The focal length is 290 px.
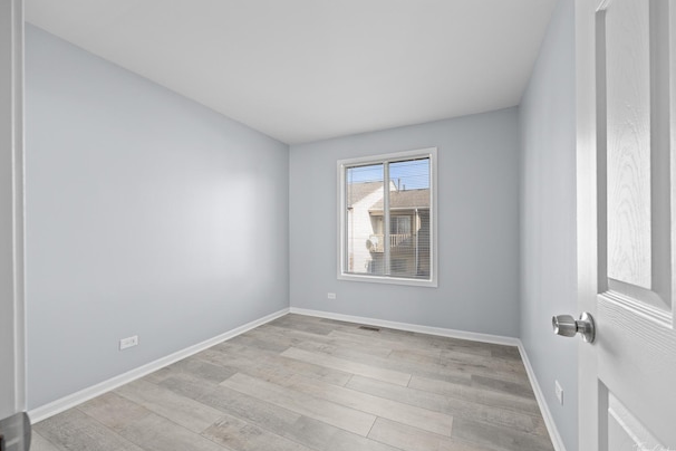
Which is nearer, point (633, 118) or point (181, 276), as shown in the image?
point (633, 118)

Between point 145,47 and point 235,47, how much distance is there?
2.19ft

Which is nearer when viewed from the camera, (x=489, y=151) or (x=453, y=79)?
(x=453, y=79)

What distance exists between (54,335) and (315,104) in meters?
2.87

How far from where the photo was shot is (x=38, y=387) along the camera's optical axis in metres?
1.89

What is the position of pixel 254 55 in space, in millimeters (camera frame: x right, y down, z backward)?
(-641, -1308, -2253)

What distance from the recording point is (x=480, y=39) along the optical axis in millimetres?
2077

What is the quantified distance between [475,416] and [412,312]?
1.68 metres

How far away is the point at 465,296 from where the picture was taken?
10.9 ft

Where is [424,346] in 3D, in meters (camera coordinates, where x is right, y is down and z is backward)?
(0.92, 1.29, -3.10)

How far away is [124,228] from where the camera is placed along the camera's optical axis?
7.77 feet

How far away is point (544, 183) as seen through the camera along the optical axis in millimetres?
1948

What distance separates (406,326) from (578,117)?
10.6 ft

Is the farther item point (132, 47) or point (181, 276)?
point (181, 276)

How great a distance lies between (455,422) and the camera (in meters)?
1.89

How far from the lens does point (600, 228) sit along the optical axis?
2.14 ft

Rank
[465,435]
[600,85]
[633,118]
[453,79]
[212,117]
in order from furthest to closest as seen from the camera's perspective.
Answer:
[212,117]
[453,79]
[465,435]
[600,85]
[633,118]

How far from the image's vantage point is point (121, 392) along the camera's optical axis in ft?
7.27

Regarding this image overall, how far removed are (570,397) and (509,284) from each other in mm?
1849

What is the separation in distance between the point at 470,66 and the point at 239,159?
260cm

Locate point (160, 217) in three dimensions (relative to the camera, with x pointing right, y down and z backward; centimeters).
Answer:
(-162, -7, -264)

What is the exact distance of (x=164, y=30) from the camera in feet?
6.51

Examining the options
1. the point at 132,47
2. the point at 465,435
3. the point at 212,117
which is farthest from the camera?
the point at 212,117
